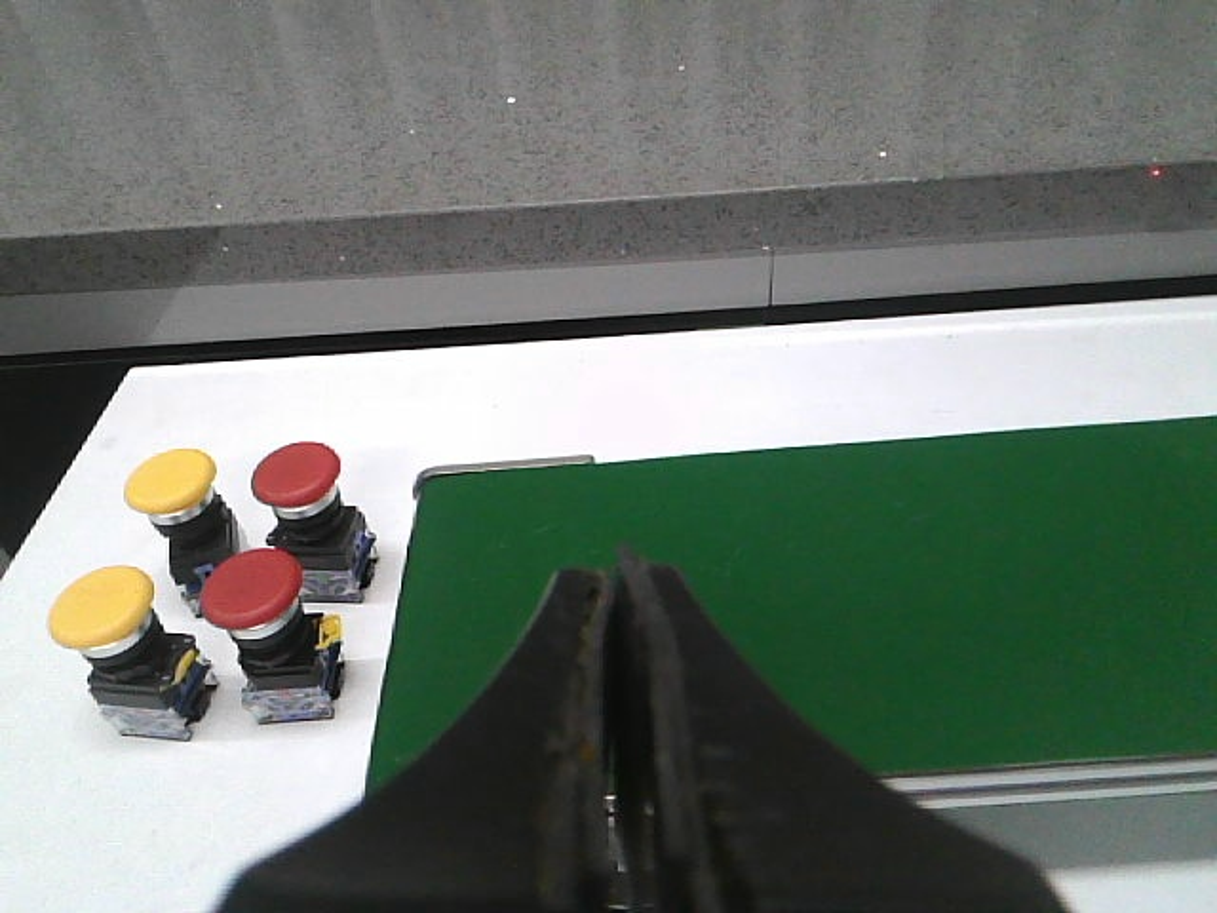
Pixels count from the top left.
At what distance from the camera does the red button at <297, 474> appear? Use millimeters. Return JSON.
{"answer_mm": 405}
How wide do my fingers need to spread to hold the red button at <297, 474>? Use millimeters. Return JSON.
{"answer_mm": 37}
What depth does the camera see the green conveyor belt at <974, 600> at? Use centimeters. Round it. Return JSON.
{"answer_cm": 34}
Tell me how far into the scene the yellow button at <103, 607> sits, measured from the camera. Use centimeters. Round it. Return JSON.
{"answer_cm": 35}
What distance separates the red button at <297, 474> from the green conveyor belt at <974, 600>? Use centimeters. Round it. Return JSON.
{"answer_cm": 28}
